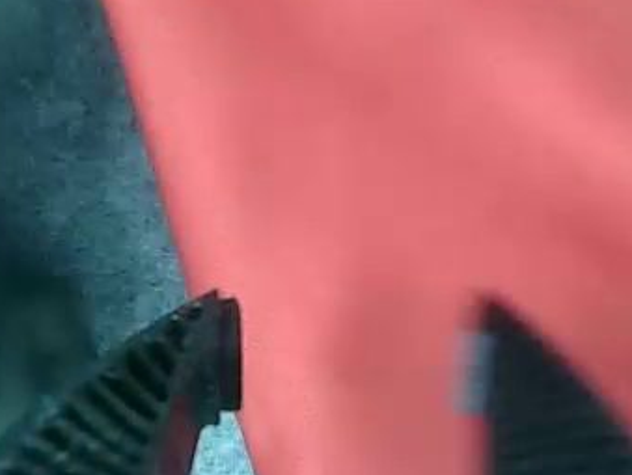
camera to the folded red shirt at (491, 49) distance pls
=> Maybe 16.7 centimeters.
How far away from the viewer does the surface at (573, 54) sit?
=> 16.9 centimeters or so.
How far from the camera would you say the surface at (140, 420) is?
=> It's roughly 10.2 centimeters from the lens.
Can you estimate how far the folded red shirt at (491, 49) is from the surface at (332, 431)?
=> That's roughly 8.3 centimeters.
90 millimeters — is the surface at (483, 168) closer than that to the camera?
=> no
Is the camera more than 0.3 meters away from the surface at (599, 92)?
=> no
